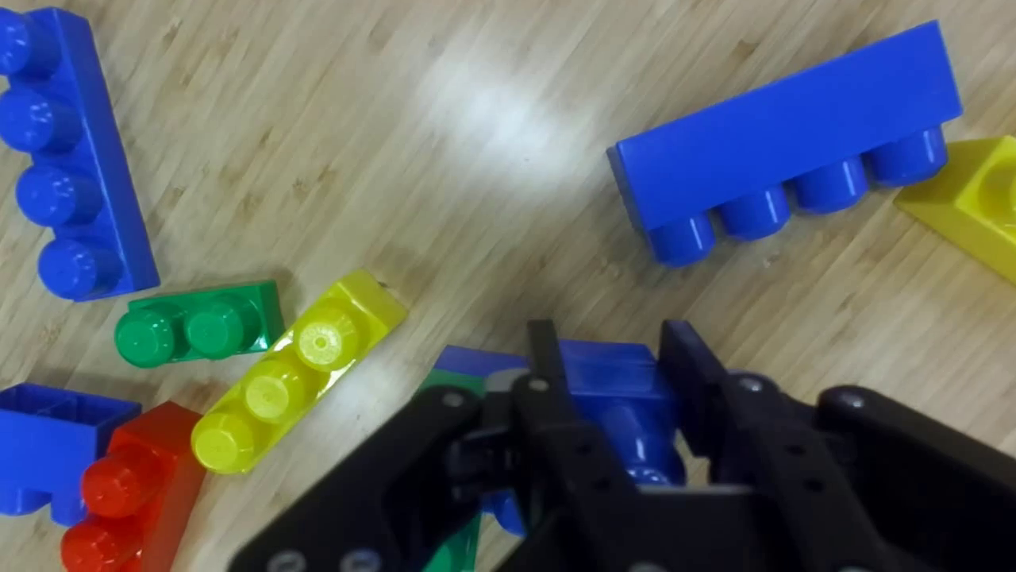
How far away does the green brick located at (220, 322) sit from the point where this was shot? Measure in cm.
24.1 centimeters
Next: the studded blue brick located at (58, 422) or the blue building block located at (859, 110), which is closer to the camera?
The blue building block
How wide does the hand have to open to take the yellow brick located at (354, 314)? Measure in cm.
2.9 centimeters
